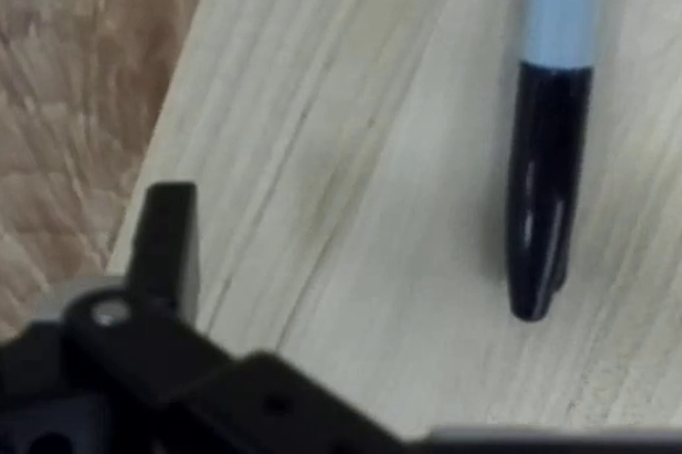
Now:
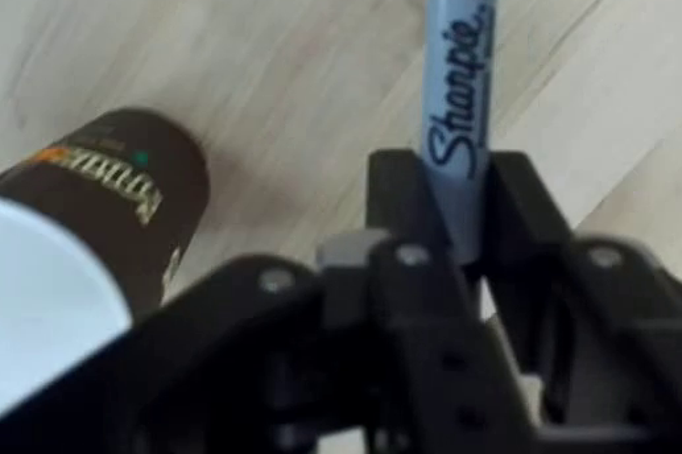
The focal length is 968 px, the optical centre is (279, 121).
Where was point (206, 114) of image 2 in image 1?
out of view
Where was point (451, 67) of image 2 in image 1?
moved
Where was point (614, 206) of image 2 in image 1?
out of view
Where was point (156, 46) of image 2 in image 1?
out of view
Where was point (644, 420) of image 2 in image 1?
on the gripper
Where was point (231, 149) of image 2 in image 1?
out of view
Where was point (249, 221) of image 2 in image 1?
out of view
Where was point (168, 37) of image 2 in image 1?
out of view
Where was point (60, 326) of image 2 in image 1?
out of view
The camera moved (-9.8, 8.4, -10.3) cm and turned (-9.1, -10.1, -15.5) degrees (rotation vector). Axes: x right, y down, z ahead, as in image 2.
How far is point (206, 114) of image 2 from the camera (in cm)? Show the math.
Match in image 1: out of view, so can't triangulate
Depth by eye: about 38.5 cm
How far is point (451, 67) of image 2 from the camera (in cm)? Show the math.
Match in image 1: it moved, so can't triangulate
Depth by eye: about 16.2 cm
